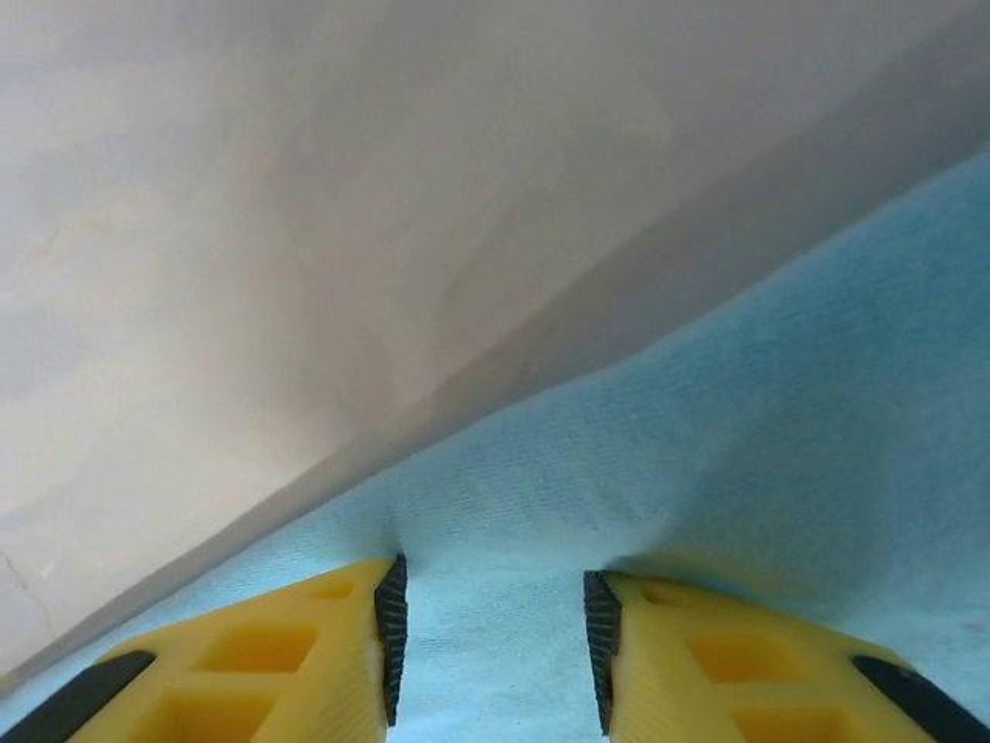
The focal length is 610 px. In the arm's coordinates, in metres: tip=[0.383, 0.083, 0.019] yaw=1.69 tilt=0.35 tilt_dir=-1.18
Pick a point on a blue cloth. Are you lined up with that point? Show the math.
Blue cloth: pixel (789, 455)
Going straight down, the gripper lands at: (500, 589)
Error right in the picture ≈ 0.033 m
Error up in the picture ≈ 0.033 m
Picture right, in the arm's axes = (cos(yaw), sin(yaw)) = (cos(1.69), sin(1.69)) = (-0.119, 0.993)
Picture up, in the arm's axes = (-sin(yaw), cos(yaw)) = (-0.993, -0.119)
Move = error right × picture right + error up × picture up = 0.033 × (-0.119, 0.993) + 0.033 × (-0.993, -0.119) = (-0.037, 0.029) m
Target = tip + move = (0.383, 0.083) + (-0.037, 0.029) = (0.346, 0.112) m
Distance to move = √((-0.037)² + 0.029²) = 0.047 m
Lined up (within 0.02 m)? 0.047 ≥ 0.02, so no
